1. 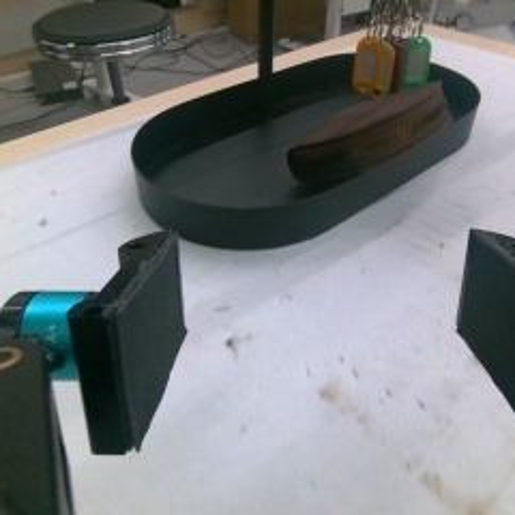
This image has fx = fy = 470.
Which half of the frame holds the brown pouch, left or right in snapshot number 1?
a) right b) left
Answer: a
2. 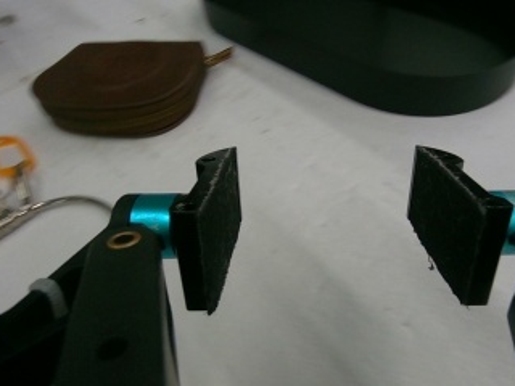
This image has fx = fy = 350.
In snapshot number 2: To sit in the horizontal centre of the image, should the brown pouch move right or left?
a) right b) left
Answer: a
